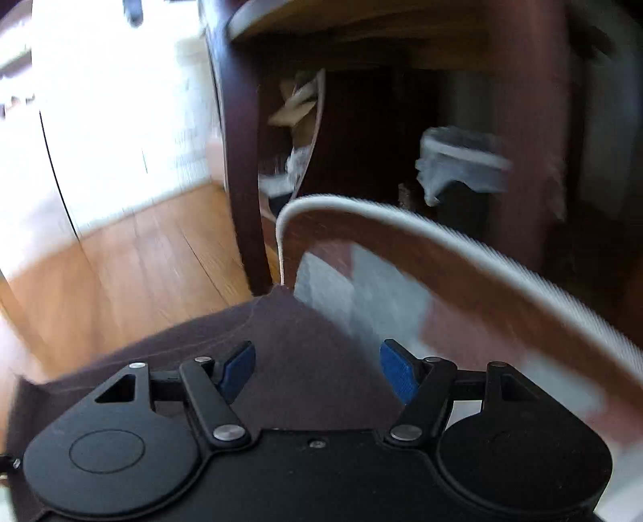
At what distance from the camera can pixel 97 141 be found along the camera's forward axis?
0.846 meters

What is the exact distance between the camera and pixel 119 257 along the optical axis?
66.8 centimetres

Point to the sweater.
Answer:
(289,353)

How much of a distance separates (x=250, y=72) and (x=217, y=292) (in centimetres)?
35.4

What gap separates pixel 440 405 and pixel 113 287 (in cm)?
66.8

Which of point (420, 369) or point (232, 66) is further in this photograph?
point (232, 66)

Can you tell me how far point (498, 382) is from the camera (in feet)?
0.234

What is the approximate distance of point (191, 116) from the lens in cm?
103.3

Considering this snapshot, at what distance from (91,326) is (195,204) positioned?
554mm

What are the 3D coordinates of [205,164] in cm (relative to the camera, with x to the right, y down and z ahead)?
(-44.6, -48.5, 115.4)

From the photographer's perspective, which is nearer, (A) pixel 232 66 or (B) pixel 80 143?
(A) pixel 232 66

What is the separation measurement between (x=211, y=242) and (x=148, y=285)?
0.177 m

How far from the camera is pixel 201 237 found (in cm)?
68.7

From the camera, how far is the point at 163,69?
864 mm

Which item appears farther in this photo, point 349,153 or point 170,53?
point 170,53

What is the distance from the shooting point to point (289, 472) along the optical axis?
1.82 inches

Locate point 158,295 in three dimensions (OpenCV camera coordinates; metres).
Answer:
(-0.286, 0.032, 0.511)

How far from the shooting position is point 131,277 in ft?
1.892
